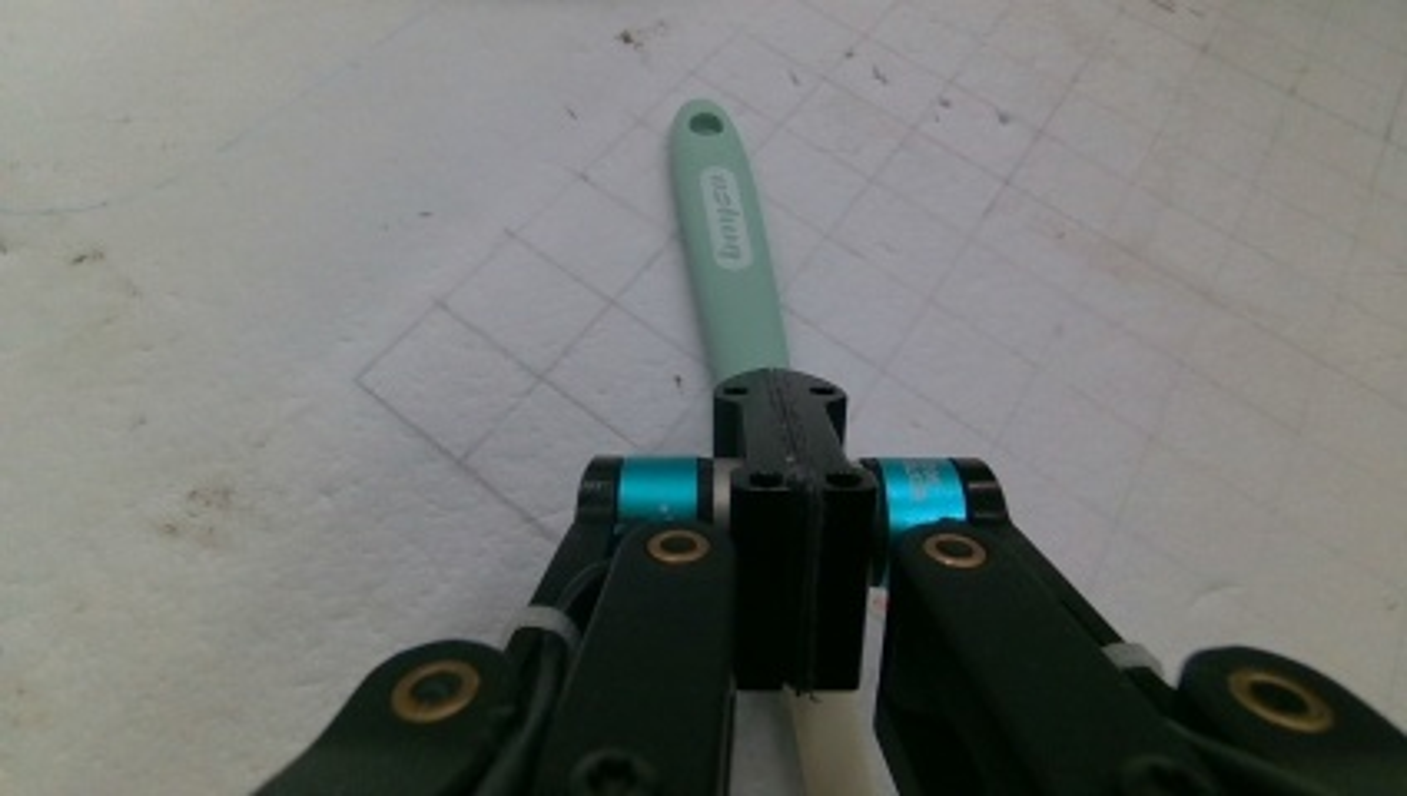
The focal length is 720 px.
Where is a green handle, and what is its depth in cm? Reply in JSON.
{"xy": [715, 190], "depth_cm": 14.0}
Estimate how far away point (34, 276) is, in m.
0.123
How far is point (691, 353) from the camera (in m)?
0.129
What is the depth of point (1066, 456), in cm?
12.9
